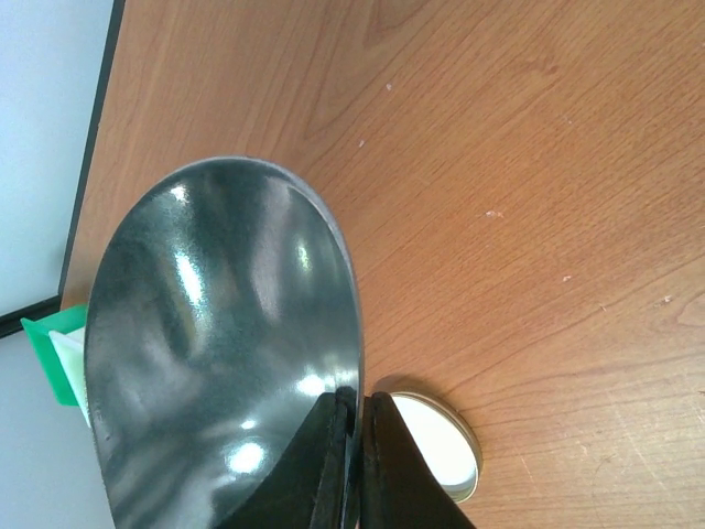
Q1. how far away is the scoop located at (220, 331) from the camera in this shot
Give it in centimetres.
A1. 14.5 centimetres, roughly.

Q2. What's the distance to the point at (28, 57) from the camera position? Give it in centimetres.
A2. Around 36.5 centimetres.

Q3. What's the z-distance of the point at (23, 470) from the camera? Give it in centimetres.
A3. It's about 66.9 centimetres away.

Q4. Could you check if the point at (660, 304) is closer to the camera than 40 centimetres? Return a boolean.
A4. True

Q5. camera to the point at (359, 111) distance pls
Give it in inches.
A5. Somewhere near 9.4 inches.

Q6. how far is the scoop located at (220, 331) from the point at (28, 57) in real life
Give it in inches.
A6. Just about 14.8 inches.

